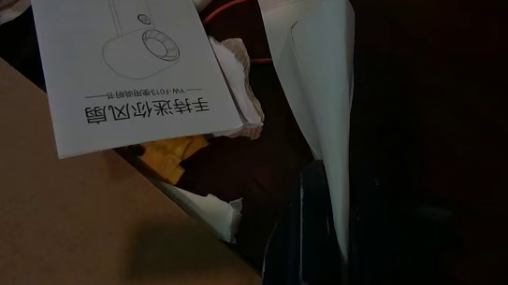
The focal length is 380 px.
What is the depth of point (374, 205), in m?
0.08
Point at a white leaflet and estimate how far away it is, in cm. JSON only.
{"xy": [131, 43], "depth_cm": 12.4}
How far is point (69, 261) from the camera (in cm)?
9.9
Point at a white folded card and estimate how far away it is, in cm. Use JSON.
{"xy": [318, 98], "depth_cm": 9.7}
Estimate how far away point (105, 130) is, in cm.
10.3
